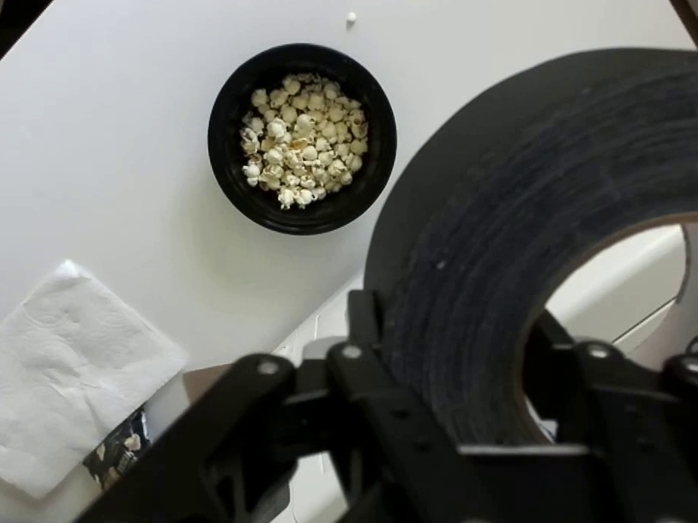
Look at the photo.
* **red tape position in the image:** Red tape not visible.
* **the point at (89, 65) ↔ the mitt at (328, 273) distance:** Not in view.
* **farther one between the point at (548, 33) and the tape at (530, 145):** The point at (548, 33).
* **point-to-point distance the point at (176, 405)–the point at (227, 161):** 327 mm.
